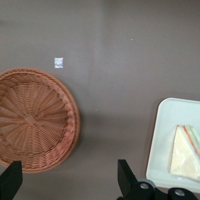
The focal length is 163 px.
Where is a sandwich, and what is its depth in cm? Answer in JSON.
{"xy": [190, 155], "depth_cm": 46.4}
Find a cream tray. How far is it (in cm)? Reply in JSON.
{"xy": [163, 138], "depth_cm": 47.0}
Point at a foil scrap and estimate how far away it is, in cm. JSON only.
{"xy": [58, 62], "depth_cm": 47.3}
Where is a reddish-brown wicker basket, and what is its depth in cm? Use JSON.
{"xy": [25, 119], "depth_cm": 48.5}
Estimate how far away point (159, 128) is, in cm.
46.8
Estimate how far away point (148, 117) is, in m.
0.470
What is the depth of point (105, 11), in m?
0.450
